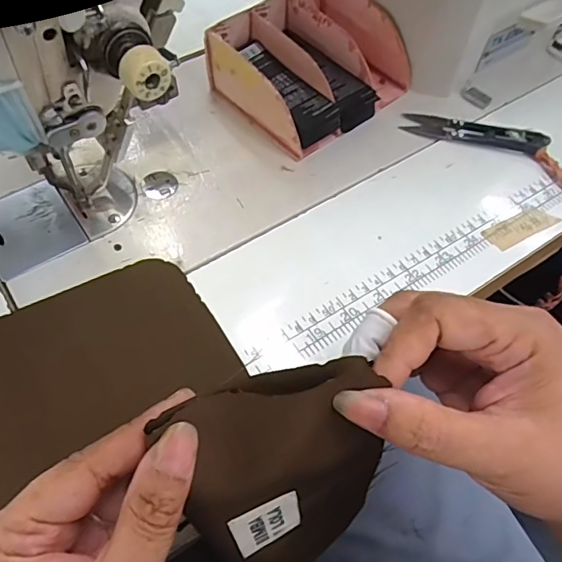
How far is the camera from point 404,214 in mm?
347

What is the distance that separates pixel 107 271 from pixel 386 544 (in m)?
0.301

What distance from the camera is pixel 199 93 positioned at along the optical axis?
0.397 metres

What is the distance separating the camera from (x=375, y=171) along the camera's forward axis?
1.210 ft

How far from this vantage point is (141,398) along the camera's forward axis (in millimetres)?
270

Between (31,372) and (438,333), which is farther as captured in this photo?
(31,372)

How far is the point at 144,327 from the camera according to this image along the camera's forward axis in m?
0.292

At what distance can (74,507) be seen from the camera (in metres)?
0.175

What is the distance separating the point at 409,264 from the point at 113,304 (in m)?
0.181

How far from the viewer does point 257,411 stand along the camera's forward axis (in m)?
0.190

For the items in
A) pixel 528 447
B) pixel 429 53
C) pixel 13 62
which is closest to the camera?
pixel 528 447

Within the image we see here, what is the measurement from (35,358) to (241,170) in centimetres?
18.0

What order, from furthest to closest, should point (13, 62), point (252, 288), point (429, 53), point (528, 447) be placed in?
point (429, 53), point (252, 288), point (13, 62), point (528, 447)

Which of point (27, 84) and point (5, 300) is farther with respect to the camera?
point (5, 300)

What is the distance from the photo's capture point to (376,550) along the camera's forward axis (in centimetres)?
40.7

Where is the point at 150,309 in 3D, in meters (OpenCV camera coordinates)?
(-0.076, 0.017, 0.298)

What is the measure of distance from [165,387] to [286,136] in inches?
7.47

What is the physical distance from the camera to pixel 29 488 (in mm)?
172

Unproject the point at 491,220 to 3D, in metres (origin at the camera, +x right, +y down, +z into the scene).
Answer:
(0.138, -0.040, 0.348)

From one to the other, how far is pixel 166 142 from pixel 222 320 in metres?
0.151

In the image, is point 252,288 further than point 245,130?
No

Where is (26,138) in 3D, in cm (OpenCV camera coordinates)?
(-12.8, -7.2, 25.8)

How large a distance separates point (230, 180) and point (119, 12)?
0.146 m
